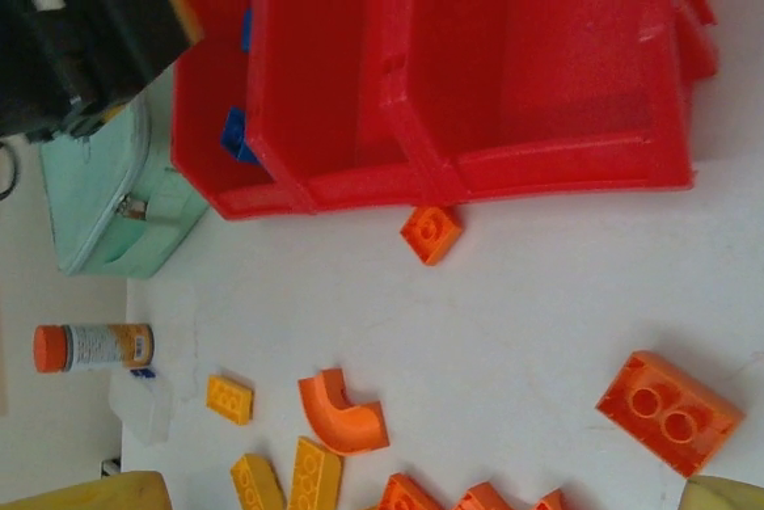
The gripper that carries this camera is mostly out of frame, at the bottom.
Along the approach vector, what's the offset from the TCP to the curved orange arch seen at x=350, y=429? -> 0.214 meters
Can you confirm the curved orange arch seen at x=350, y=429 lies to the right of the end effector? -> no
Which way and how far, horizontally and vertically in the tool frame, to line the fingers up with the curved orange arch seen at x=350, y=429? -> left: 0.049 meters, down: 0.159 meters
